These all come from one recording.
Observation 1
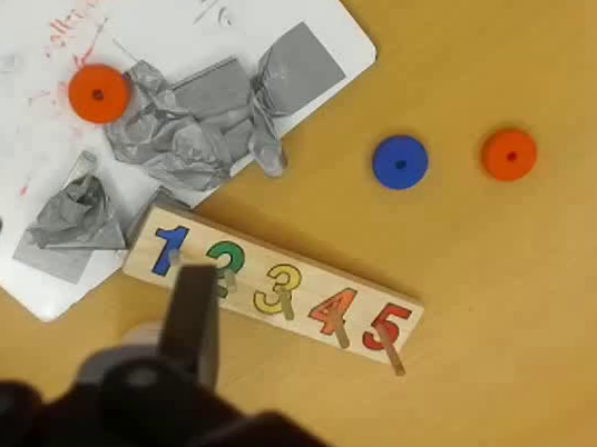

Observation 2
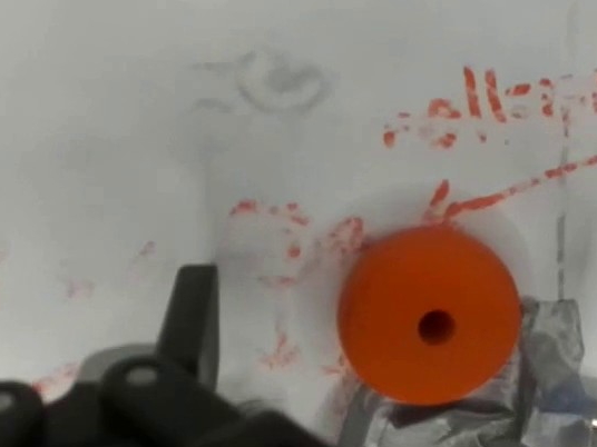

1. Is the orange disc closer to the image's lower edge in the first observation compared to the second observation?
no
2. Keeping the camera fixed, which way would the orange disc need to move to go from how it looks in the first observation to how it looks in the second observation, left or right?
right
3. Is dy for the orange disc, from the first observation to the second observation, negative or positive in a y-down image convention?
positive
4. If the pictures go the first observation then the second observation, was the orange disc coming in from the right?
no
